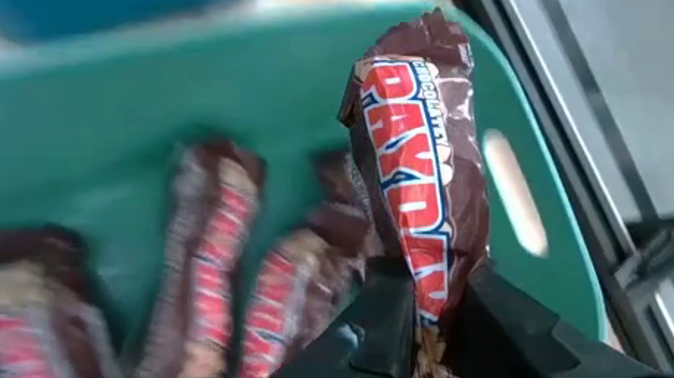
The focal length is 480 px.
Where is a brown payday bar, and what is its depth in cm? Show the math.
Position in the image: (406, 111)
Edges: (376, 226), (487, 214)
Size in the image = √((487 − 376)² + (226 − 214)²) = 112 px
Physical size ≈ 2.3 cm
Distance = focal length × physical size / size in the image = 480 × 2.3 / 112 = 9.9 cm
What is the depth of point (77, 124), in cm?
13.6
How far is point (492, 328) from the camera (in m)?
0.079
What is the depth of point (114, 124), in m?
0.144
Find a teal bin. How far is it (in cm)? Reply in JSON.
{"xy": [61, 122], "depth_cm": 13.2}
